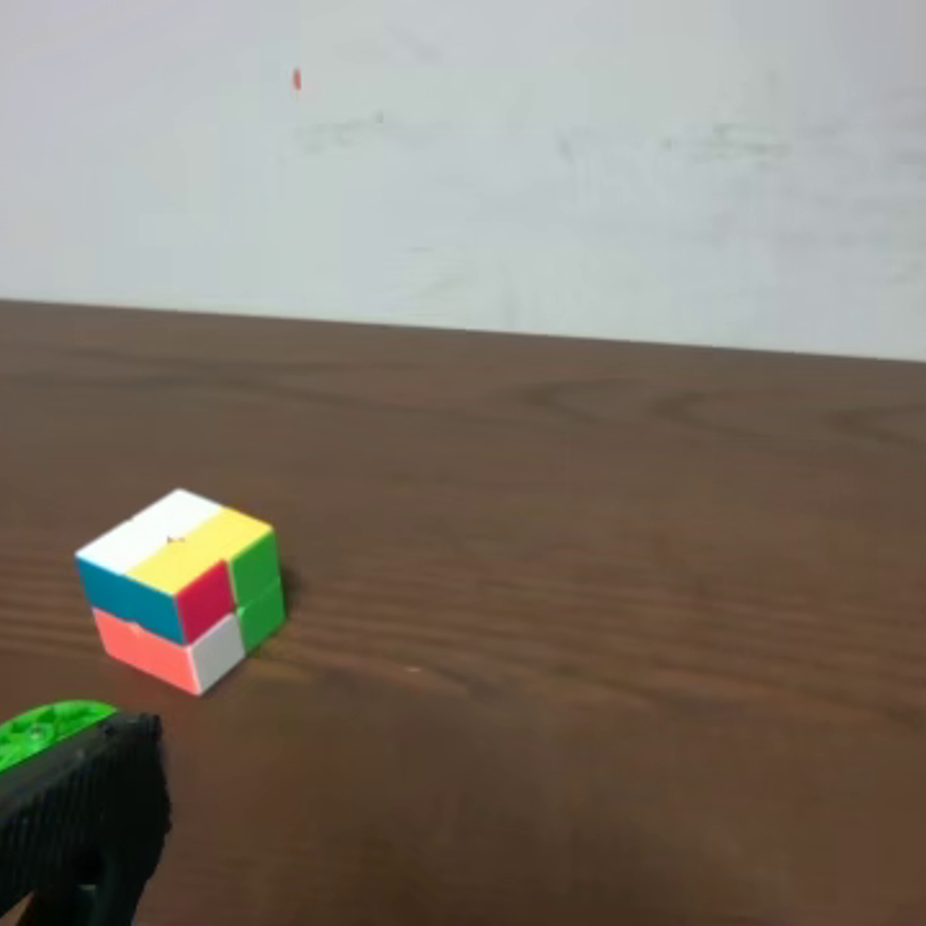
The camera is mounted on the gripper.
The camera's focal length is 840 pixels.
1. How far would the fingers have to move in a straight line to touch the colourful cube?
Estimated at 237 millimeters.
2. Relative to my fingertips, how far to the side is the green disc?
Close to 164 millimeters left.
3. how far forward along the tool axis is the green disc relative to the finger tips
Roughly 130 millimeters ahead of the tips.
